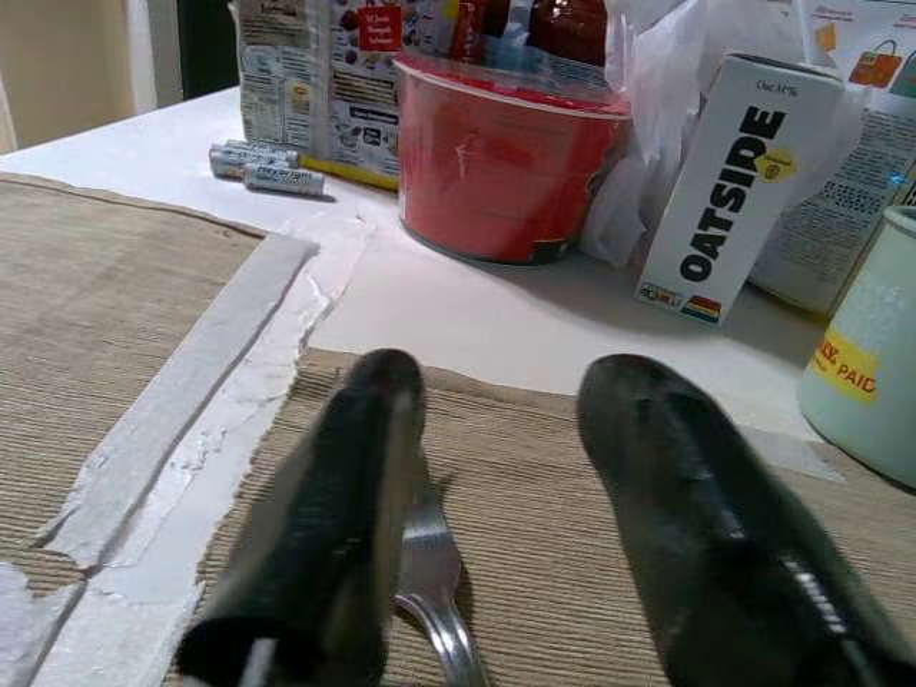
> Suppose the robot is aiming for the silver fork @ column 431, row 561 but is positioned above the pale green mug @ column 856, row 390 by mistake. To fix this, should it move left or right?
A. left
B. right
A. left
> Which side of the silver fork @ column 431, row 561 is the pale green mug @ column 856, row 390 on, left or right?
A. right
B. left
A. right
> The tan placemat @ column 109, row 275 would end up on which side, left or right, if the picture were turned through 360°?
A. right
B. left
B. left
